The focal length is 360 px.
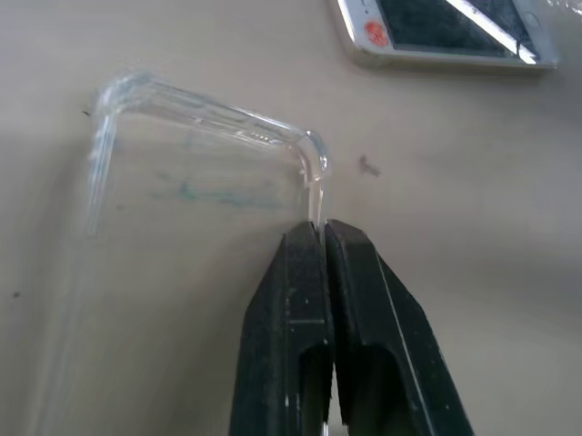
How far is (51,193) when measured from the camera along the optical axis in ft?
0.277

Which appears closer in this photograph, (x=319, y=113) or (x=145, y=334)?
(x=145, y=334)

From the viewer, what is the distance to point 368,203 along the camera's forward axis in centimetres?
11.4

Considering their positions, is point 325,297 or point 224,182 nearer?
point 325,297

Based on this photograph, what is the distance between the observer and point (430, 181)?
4.89 inches

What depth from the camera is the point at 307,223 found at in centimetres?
10.2

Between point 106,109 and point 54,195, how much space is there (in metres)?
0.027

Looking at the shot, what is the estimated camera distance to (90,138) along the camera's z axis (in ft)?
0.301

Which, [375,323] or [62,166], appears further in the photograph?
[62,166]

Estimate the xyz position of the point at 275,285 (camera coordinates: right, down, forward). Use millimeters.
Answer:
(-3, 13, 71)

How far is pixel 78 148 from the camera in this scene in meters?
0.090

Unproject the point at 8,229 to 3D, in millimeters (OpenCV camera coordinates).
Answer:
(-63, 2, 79)

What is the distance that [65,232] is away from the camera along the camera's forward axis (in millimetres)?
83

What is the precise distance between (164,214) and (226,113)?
3.7 cm

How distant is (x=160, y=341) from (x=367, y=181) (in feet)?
0.251

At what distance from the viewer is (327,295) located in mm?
66

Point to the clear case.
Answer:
[199,183]

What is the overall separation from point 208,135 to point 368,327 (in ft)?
0.237
